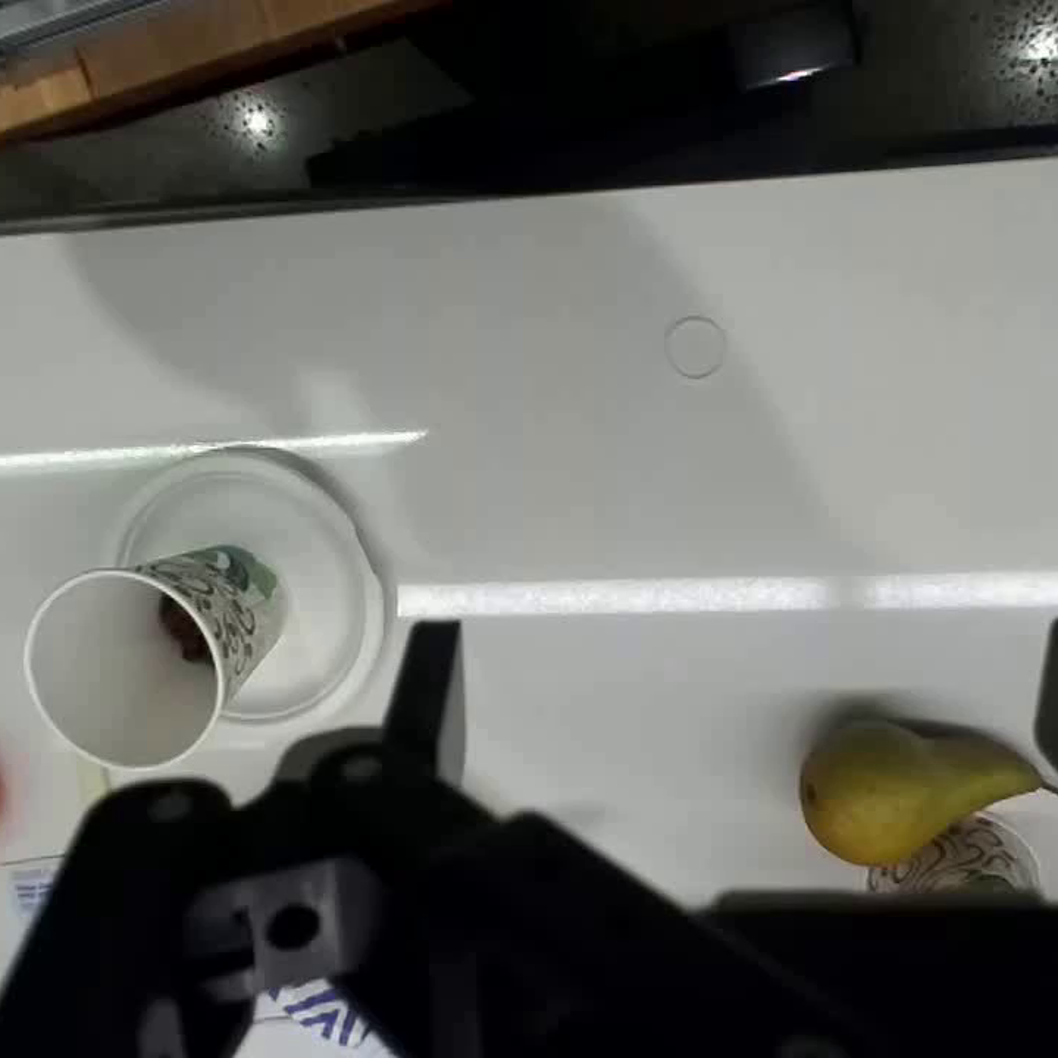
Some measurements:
Q: Tell me the actual length of the pear. Tell me briefly.
A: Around 3.7 in long.
Q: How wide is the pear where the fingers would close on it? Tell me briefly.
A: About 2.2 in.
